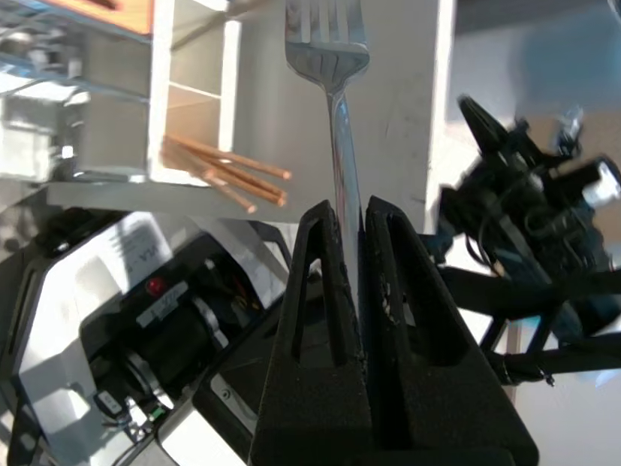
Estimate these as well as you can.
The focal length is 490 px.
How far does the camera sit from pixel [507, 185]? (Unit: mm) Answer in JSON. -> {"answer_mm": 590}
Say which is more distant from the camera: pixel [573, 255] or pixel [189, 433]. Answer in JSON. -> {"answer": "pixel [573, 255]"}
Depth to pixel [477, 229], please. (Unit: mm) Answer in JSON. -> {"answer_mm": 628}
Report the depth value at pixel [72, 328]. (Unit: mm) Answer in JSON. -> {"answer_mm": 675}
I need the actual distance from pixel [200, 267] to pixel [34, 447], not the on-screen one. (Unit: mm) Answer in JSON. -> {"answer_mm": 348}
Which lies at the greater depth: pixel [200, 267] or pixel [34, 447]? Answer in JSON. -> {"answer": "pixel [200, 267]"}
